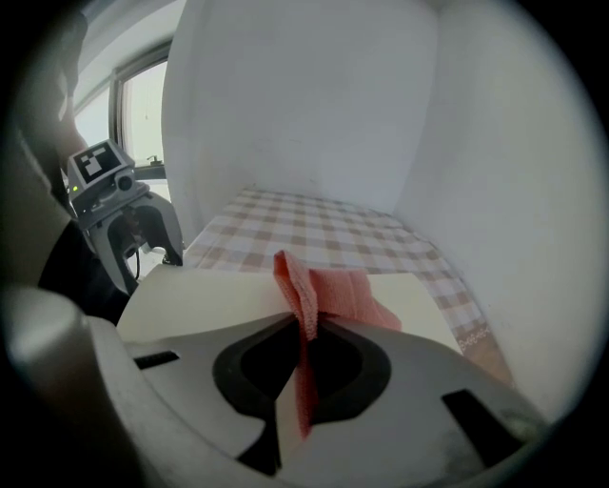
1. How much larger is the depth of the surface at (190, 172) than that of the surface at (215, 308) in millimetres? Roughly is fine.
roughly 401 millimetres
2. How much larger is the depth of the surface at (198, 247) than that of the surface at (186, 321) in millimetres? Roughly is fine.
roughly 147 millimetres
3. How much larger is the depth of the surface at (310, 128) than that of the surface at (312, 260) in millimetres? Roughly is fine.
roughly 189 millimetres
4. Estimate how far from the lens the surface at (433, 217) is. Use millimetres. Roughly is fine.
roughly 403 millimetres
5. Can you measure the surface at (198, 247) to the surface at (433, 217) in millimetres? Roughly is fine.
roughly 680 millimetres
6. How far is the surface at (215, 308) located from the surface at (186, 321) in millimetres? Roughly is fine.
roughly 28 millimetres
